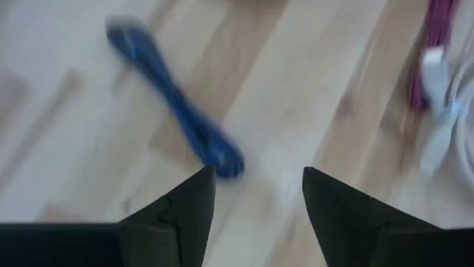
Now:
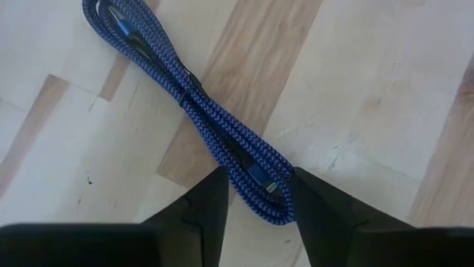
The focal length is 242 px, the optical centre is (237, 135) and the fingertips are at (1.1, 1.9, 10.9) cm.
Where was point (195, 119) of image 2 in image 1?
[178, 113]
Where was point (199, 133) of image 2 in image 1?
[180, 122]
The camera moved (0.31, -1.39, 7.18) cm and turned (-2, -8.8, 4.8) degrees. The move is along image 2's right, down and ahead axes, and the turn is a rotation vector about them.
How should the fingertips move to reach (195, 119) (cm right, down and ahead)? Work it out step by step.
Match in image 1: (178, 113)
Lens distortion: small
Without the rotation = (178, 113) rotated by (2, 8.8, -4.8) degrees = (214, 108)
Shift in x = 214 − 195 = 19 px
Pixels from centre = 214 − 237 = -23 px
Depth = (focal length × move right − pixels from centre × move ahead) ÷ shift = (242 × 0.31 − (-23) × 7.18) ÷ 19 = (75.02 − (-165.14)) ÷ 19 = 240.16 ÷ 19 = 12.6 cm
Right of the camera = (x − centre x) × depth ÷ focal length = (195 − 237) × 12.6 ÷ 242 = -2.2 cm
Down from the camera = (y − centre y) × depth ÷ focal length = (119 − 135) × 12.6 ÷ 242 = -0.8 cm
From the fingertips = (right, down, depth) − fingertips = (-2.2, -0.8, 12.6) − (1.1, 1.9, 10.9) = (-3.3, -2.7, 1.7) cm
Is that point where the fingertips would close? no
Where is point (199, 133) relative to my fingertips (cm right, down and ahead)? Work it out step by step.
Match in image 1: (180, 122)
Lens distortion: small
Without the rotation = (180, 122) rotated by (2, 8.8, -4.8) degrees = (217, 117)
Shift in x = 217 − 199 = 18 px
Pixels from centre = 217 − 237 = -20 px
Depth = (focal length × move right − pixels from centre × move ahead) ÷ shift = (242 × 0.31 − (-20) × 7.18) ÷ 18 = (75.02 − (-143.6)) ÷ 18 = 218.62 ÷ 18 = 12.1 cm
Right of the camera = (x − centre x) × depth ÷ focal length = (199 − 237) × 12.1 ÷ 242 = -1.9 cm
Down from the camera = (y − centre y) × depth ÷ focal length = (133 − 135) × 12.1 ÷ 242 = -0.1 cm
From the fingertips = (right, down, depth) − fingertips = (-1.9, -0.1, 12.1) − (1.1, 1.9, 10.9) = (-3.0, -2.0, 1.2) cm
Is that point where the fingertips would close? no
